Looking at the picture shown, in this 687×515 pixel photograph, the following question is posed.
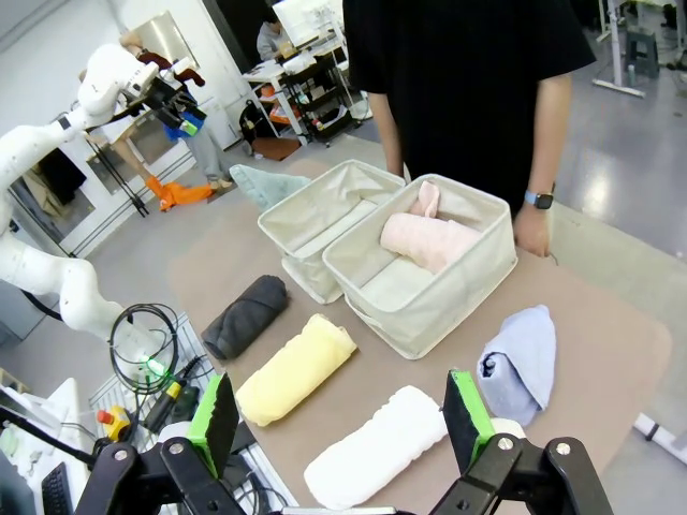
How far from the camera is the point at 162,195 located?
3584 mm

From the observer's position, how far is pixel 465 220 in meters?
0.722

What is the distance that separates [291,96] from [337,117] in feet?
1.464

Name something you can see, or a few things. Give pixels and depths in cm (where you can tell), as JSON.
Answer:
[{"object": "pink rolled towel", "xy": [429, 239], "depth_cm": 62.7}, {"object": "white roll", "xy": [376, 444], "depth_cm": 49.1}, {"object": "light blue cone towel", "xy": [521, 359]}]

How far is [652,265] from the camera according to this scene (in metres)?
1.399

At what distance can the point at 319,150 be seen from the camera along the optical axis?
10.639ft

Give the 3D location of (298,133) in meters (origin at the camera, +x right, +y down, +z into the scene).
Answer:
(-0.403, -1.172, 3.314)

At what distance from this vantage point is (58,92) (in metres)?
2.995

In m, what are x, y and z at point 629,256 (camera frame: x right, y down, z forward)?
(1.328, -0.041, 1.478)

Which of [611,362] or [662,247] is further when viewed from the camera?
[662,247]

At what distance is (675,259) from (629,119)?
131.7 centimetres

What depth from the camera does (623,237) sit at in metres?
1.558

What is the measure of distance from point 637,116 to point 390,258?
2600mm

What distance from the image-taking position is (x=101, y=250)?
380.4 centimetres

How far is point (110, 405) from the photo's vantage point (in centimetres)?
101.1

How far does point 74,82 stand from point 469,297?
4365 mm

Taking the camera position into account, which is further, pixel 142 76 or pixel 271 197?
pixel 271 197

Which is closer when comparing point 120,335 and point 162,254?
point 120,335
